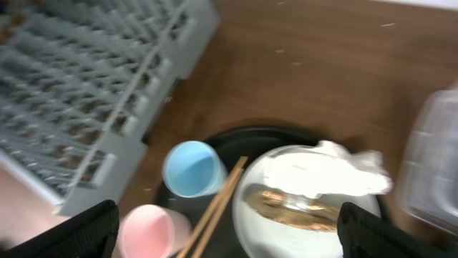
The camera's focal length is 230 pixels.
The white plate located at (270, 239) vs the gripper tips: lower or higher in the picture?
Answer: Lower
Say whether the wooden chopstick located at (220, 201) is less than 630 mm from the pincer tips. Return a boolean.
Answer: True
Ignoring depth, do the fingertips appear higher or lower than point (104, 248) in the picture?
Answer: Higher
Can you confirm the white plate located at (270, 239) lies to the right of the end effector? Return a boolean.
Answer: True
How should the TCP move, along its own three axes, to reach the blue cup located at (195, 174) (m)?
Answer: 0.051 to the left; 0.143 down; 0.225 forward
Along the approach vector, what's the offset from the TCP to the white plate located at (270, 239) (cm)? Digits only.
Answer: 16.4
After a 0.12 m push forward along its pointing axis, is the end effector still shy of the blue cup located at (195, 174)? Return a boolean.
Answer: True
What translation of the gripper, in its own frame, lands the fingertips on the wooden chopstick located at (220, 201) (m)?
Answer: 0.012 to the left; 0.187 down; 0.216 forward
